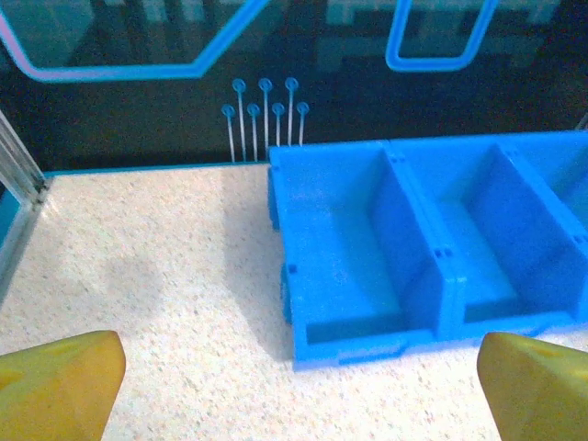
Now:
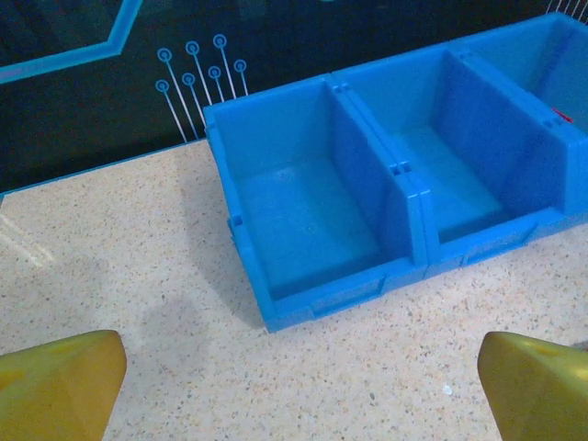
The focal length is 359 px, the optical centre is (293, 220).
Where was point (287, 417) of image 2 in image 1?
out of view
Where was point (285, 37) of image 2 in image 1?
[350, 92]
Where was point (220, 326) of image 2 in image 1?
[246, 352]
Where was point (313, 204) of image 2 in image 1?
[346, 253]
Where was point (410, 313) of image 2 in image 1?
[420, 378]
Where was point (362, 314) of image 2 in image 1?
[376, 369]
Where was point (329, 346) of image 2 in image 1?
[343, 394]
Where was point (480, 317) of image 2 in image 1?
[482, 396]
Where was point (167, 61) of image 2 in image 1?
[239, 90]
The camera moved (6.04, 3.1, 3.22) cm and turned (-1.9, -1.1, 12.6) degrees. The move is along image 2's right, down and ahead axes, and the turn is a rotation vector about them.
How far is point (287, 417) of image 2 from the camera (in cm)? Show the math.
In image 1: out of view, so can't triangulate
Depth by eye ≈ 30.2 cm
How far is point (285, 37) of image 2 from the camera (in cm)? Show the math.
In image 1: (350, 92)
Lens distortion: small
With the camera's turn undone = (350, 92) rotated by (1.9, 1.1, -12.6) degrees = (327, 68)
Shift in x = 327 − 285 = 42 px
Pixels from centre = 327 − 293 = 34 px
Depth = (focal length × move right − pixels from centre × move ahead) ÷ shift = (359 × 6.04 − 34 × 3.22) ÷ 42 = (2168.36 − 109.48) ÷ 42 = 2058.88 ÷ 42 = 49.0 cm
